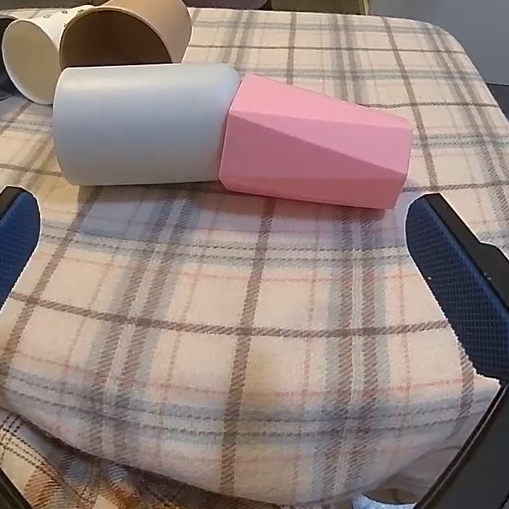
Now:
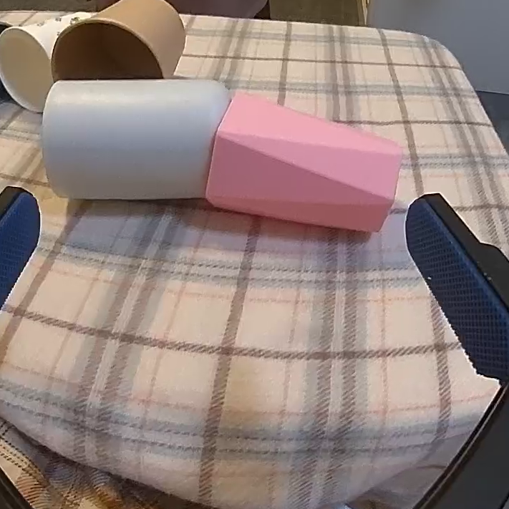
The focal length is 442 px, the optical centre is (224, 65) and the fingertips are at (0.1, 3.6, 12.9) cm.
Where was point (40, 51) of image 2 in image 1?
[47, 43]
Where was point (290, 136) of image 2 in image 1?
[302, 114]
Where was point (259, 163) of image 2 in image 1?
[272, 141]
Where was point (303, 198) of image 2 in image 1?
[318, 175]
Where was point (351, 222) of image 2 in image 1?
[365, 199]
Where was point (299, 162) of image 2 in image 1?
[312, 139]
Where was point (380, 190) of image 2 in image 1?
[393, 165]
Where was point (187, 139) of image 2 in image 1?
[198, 121]
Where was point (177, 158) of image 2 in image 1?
[189, 141]
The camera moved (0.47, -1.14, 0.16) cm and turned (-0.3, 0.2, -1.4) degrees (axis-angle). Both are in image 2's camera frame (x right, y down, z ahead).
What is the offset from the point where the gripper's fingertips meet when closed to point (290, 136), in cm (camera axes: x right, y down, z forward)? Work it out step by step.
Match in image 1: (302, 114)
Lens distortion: small
Without the rotation = (302, 114) rotated by (0.3, -0.2, 1.4) degrees = (299, 113)
Shift in y = 113 - 136 = -23 px
Pixels from centre = 113 - 65 = 48 px
Depth = (focal length · move down - pixels from centre · move ahead) / shift = (442 · (-1.14) - 48 · 0.16) / (-23) = (-503.88 - 7.68) / (-23) = -511.56 / (-23) = 22.2 cm
Right of the camera = (x - centre x) · depth / focal length = (290 - 224) · 22.2 / 442 = 3.3 cm
Down from the camera = (y - centre y) · depth / focal length = (136 - 65) · 22.2 / 442 = 3.6 cm
From the fingertips = (right, down, depth) - fingertips = (3.3, 3.6, 22.2) - (0.1, 3.6, 12.9) = (3.2, 0.0, 9.3) cm
Between the fingers? no
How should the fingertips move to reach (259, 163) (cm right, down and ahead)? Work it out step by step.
Match in image 1: (272, 141)
Lens distortion: small
Without the rotation = (272, 141) rotated by (0.3, -0.2, 1.4) degrees = (269, 140)
Shift in y = 140 - 163 = -23 px
Pixels from centre = 140 - 65 = 75 px
Depth = (focal length · move down - pixels from centre · move ahead) / shift = (442 · (-1.14) - 75 · 0.16) / (-23) = (-503.88 - 12) / (-23) = -515.88 / (-23) = 22.4 cm
Right of the camera = (x - centre x) · depth / focal length = (259 - 224) · 22.4 / 442 = 1.8 cm
Down from the camera = (y - centre y) · depth / focal length = (163 - 65) · 22.4 / 442 = 5.0 cm
From the fingertips = (right, down, depth) - fingertips = (1.8, 5.0, 22.4) - (0.1, 3.6, 12.9) = (1.7, 1.4, 9.5) cm
Between the fingers? no
